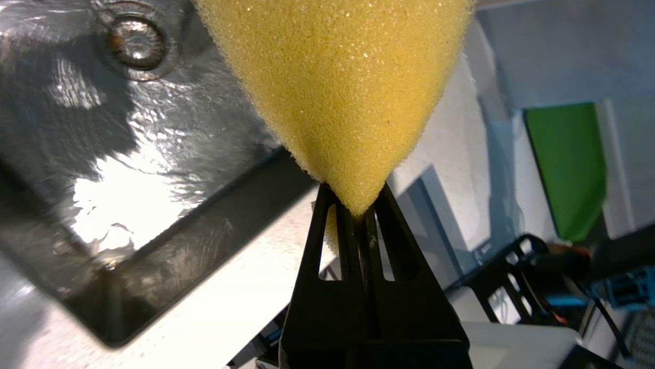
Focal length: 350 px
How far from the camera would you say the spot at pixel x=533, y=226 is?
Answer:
793mm
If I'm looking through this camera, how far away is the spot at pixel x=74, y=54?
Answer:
492mm
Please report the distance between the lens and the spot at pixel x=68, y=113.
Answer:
489mm
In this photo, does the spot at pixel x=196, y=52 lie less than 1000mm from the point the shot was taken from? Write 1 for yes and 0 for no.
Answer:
1
